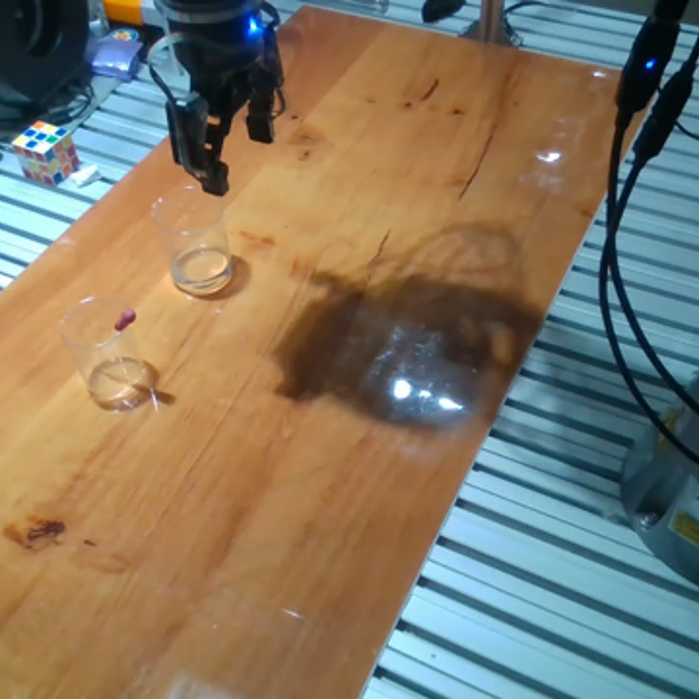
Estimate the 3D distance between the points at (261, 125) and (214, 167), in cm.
9.3
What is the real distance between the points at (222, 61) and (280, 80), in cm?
12.2
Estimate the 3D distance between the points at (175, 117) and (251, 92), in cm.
9.3
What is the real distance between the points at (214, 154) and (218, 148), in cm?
0.7
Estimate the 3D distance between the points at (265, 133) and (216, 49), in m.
0.152
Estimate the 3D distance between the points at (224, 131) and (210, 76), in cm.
5.1
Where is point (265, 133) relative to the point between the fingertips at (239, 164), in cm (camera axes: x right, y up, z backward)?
2.2, 3.4, -1.8
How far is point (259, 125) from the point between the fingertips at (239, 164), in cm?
4.6
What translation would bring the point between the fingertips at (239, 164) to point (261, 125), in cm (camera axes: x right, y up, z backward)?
1.9, 4.0, -1.3
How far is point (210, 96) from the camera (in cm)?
74.2
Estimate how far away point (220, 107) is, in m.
0.759
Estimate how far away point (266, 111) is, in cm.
83.7
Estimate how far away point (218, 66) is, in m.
0.723
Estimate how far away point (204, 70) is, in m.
0.727
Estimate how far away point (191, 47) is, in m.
0.715
